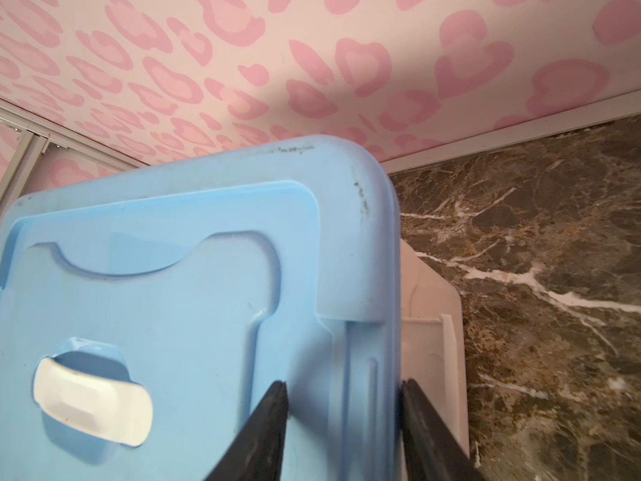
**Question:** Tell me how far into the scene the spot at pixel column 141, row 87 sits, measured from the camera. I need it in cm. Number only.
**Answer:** 40.8

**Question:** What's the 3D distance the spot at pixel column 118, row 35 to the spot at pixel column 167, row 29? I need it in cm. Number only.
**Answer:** 7.5

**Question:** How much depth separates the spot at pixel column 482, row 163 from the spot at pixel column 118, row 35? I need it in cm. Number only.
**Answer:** 5.7

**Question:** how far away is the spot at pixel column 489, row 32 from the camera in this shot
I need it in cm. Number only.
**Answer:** 20.4

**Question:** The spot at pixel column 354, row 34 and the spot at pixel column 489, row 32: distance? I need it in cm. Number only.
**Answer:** 11.0

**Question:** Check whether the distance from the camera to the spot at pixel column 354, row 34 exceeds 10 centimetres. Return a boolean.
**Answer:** True

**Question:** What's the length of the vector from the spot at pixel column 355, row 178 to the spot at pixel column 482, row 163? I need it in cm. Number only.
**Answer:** 24.5

